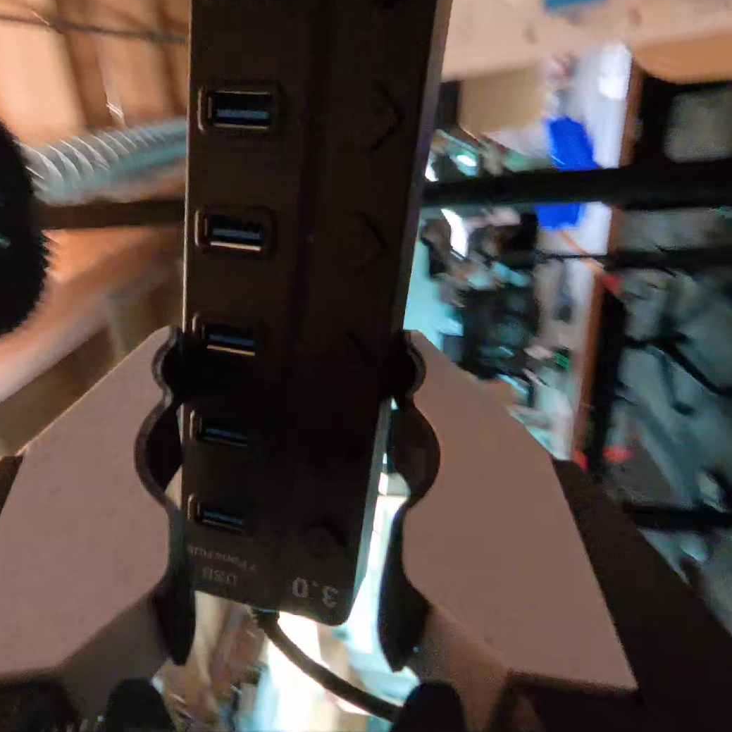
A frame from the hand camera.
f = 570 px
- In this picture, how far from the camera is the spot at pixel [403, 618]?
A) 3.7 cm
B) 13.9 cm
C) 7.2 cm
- C
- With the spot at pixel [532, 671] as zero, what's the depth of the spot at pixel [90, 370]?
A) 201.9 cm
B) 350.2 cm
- B
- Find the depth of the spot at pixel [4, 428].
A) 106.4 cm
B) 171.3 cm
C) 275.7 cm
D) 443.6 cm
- C
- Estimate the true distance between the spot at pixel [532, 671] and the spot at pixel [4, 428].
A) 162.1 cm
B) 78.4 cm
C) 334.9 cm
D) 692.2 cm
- C
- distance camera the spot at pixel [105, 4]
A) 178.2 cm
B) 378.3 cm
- B
